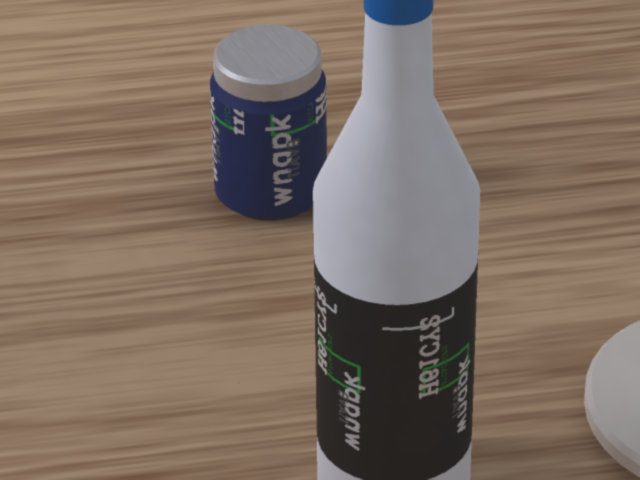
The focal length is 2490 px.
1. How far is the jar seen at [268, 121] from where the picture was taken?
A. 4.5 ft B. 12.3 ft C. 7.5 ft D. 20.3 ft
A.
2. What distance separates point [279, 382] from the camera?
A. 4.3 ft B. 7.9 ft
A.
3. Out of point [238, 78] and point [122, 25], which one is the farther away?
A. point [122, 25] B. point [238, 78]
A.
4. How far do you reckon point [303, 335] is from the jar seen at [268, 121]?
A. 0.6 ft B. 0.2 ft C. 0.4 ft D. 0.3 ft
C.
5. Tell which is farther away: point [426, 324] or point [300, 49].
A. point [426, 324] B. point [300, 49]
B.
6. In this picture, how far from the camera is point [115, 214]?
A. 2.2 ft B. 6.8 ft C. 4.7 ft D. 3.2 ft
C.
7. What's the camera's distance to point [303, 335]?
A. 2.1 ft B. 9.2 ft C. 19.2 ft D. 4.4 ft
D.
